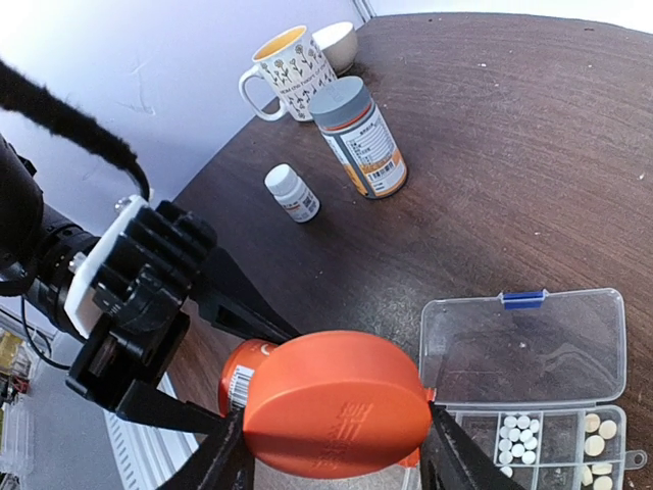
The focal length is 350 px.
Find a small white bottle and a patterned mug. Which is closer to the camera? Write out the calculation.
Small white bottle: pixel (287, 186), depth ~ 32.6 cm
Patterned mug: pixel (289, 61), depth ~ 39.7 cm
Comparison: 32.6 < 39.7
Closer: small white bottle
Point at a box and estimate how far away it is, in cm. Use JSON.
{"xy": [541, 356], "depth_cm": 18.2}
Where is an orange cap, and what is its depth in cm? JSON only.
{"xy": [337, 408], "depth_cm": 7.4}
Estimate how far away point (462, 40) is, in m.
0.433
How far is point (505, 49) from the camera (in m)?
0.373
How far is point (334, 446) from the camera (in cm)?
8.0
